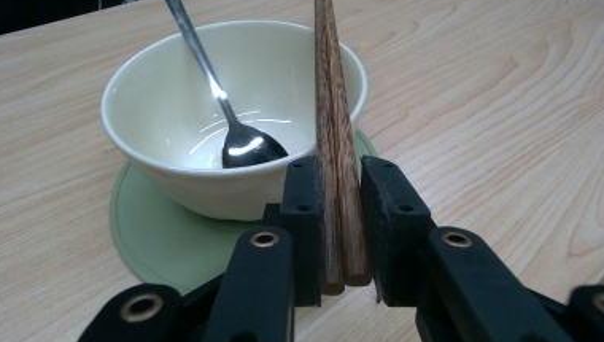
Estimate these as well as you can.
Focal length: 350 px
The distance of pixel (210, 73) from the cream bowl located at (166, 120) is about 1.4 inches.
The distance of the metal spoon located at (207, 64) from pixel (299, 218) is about 5.8 inches.
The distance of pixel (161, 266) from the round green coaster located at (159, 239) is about 0.6 inches.
